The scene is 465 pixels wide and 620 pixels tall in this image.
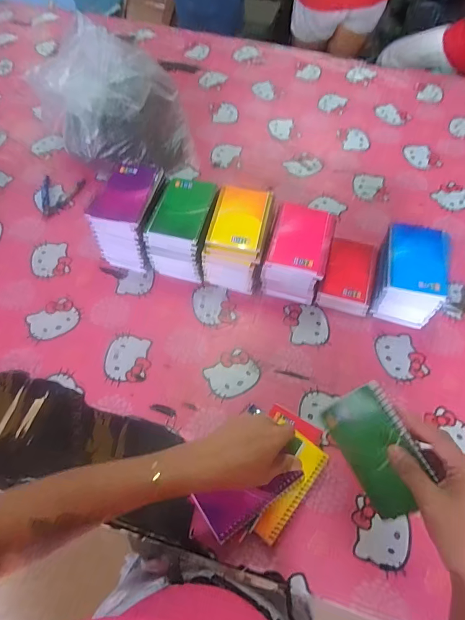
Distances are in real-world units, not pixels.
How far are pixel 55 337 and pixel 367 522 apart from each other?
0.544m

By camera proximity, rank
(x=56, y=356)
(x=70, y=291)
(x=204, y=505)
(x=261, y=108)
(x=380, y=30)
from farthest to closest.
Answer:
(x=380, y=30) → (x=261, y=108) → (x=70, y=291) → (x=56, y=356) → (x=204, y=505)

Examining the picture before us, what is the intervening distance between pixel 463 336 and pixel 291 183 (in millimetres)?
449

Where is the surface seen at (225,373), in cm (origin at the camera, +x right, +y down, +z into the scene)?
(-1.0, 10.1, 59.8)

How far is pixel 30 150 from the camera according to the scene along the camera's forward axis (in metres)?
0.869

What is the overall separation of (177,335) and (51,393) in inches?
8.36

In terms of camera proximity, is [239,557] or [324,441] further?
[324,441]

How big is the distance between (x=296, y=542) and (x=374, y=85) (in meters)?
1.090

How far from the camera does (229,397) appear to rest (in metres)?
0.578

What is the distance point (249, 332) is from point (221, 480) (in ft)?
0.926

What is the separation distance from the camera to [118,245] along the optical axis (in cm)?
65.9

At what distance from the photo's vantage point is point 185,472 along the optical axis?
38.8 cm

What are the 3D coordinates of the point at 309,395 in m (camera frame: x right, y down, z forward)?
(0.117, 0.132, 0.579)

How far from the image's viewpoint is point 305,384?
588 mm

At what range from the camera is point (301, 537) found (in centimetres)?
49.0

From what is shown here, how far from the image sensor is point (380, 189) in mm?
809

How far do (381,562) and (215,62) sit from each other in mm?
1201

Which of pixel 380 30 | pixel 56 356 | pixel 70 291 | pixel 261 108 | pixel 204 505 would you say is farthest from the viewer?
pixel 380 30

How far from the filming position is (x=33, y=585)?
44.96 inches

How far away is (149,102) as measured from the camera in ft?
2.411

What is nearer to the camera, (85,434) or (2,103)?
(85,434)

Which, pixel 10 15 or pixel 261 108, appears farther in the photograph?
pixel 10 15

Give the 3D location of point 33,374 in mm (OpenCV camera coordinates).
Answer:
(-314, 101, 595)
